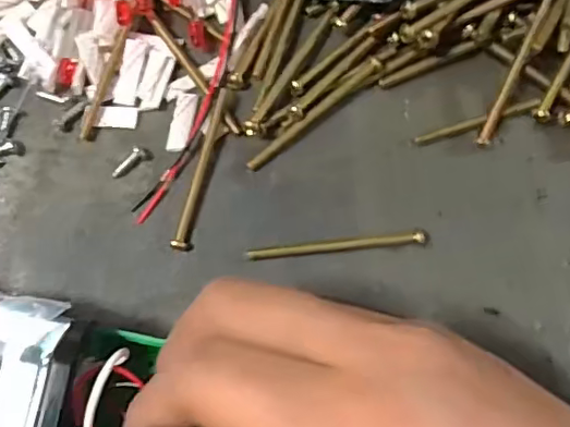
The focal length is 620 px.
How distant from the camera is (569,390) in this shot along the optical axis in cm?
21.4

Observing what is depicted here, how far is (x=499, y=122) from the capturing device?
228 millimetres

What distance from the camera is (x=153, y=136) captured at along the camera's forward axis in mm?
215

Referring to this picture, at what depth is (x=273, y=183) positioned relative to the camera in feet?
0.712

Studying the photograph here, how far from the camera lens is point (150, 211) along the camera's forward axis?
211 millimetres

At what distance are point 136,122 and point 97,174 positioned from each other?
23 mm

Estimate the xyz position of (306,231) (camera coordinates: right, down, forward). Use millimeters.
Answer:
(7, 6, 218)

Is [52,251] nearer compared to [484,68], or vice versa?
[52,251]

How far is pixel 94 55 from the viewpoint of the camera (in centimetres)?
21.1

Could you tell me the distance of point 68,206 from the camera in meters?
0.211

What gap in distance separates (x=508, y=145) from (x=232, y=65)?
0.099 metres

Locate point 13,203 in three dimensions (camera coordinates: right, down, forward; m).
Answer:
(-0.095, -0.004, 0.207)

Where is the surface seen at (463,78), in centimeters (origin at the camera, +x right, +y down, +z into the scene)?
(6.1, -4.7, 23.3)

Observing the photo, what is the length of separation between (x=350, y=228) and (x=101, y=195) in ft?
0.286

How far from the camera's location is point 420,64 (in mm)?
229

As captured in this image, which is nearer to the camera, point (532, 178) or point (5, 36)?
point (5, 36)

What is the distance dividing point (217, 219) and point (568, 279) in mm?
116

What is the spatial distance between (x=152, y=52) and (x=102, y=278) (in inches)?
3.22

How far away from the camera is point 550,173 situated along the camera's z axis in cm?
22.9

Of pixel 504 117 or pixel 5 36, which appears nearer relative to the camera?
pixel 5 36
